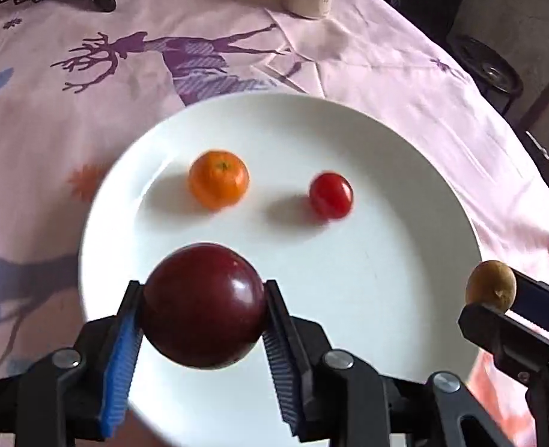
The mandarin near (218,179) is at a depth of 8.6 in.
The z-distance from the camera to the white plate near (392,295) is 9.3 in.
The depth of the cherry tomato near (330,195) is 9.3 in.
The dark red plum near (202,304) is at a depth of 3.9 in.
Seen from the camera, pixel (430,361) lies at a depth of 8.3 in.
